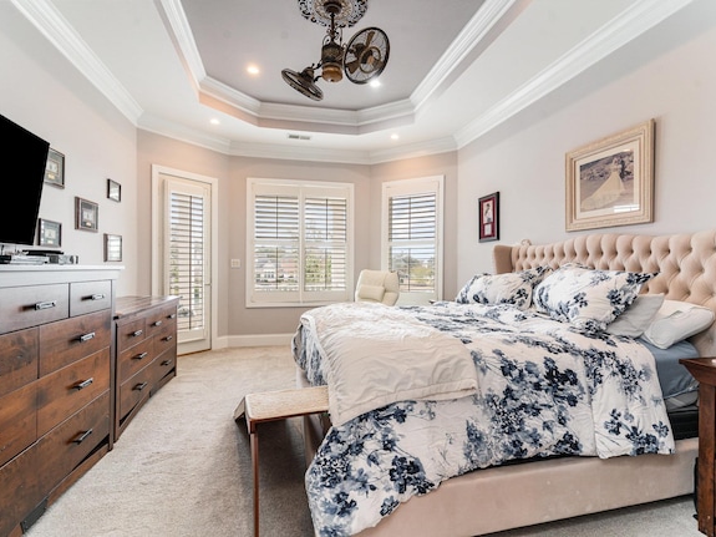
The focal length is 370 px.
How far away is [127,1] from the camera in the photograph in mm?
2445

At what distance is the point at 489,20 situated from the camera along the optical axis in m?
2.75

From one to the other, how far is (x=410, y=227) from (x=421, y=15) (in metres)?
2.75

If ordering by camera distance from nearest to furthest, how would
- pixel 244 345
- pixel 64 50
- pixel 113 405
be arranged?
pixel 113 405 → pixel 64 50 → pixel 244 345

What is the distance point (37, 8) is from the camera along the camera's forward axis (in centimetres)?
242

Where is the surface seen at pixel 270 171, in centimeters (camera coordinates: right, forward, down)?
(-124, 530, -139)

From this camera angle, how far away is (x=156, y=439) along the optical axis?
8.10 ft

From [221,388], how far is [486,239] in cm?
320

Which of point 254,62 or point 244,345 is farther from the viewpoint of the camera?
point 244,345

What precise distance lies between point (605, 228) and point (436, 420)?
88.1 inches

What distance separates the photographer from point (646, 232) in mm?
2410

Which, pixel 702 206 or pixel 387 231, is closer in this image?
pixel 702 206

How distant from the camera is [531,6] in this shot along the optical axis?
2358mm

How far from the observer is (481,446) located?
4.77ft

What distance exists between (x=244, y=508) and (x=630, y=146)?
3188mm

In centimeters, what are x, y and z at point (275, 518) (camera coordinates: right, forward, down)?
(-36, 165, 111)

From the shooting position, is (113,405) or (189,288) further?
(189,288)

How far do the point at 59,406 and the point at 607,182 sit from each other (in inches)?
142

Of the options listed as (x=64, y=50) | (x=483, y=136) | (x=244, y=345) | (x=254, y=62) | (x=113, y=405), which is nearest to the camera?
(x=113, y=405)

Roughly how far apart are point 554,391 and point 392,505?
2.71 feet

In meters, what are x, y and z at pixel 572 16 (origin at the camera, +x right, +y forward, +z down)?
(1.45, 2.43, -1.70)

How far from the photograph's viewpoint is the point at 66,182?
297cm

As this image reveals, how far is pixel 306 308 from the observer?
17.8 feet
